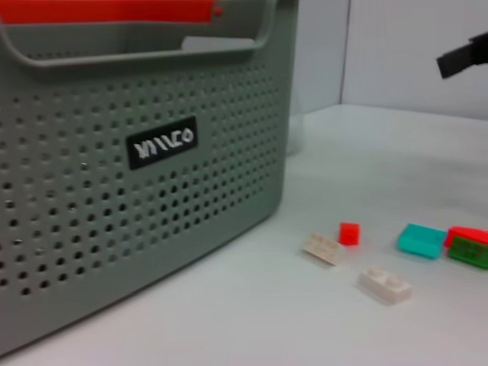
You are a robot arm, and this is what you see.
Before grasping, the arm should get the red block at pixel (x=349, y=230) into the image centre. Should the camera yaw right or left? right
For the red block at pixel (x=349, y=230) to be kept by the crop, which half of the frame should be trimmed off, left or right? left
